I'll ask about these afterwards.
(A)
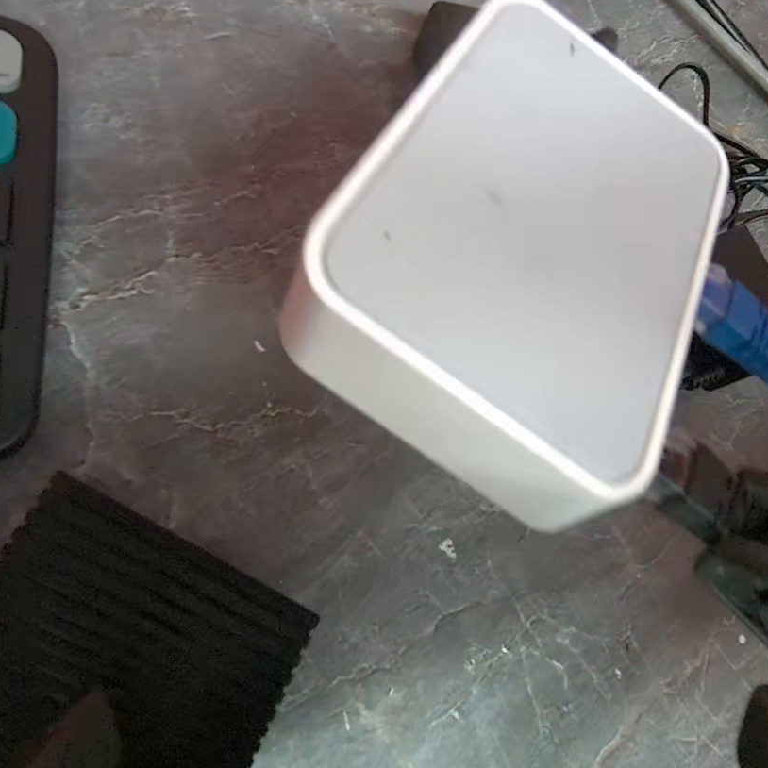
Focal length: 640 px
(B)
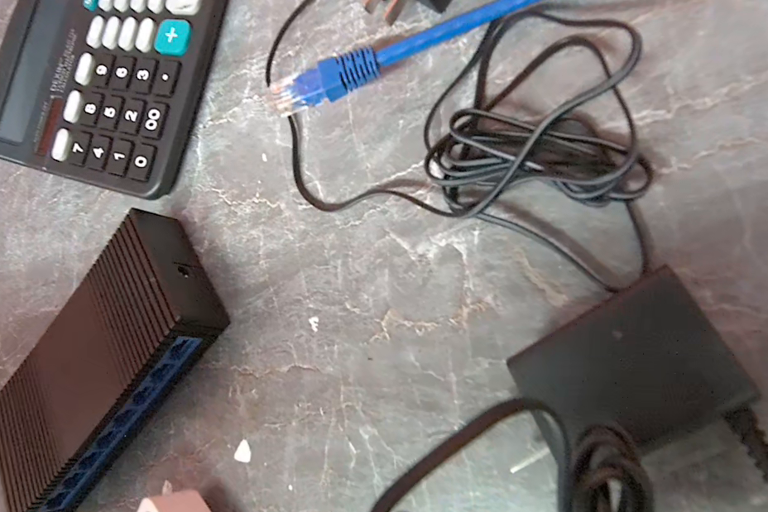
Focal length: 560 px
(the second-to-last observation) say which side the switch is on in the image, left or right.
Right
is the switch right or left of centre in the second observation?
Left
